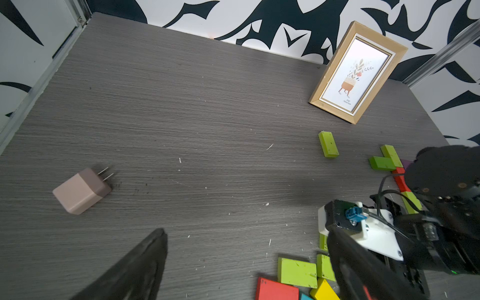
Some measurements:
Relative to the gripper, the pink plug adapter is on the left.
Relative to the end effector, the lime green block @ [297, 273] falls on the right.
Compared with the fingertips, the red block @ [270, 290] sits off to the side by 4 centimetres to the right.
The axial distance from the jaws to the lime green block @ [297, 273] is 8 centimetres.
The pink plug adapter has a depth from the camera of 22 centimetres.
In the wrist camera image, pointing straight at the lime green block @ [297, 273] requires the gripper to move down.
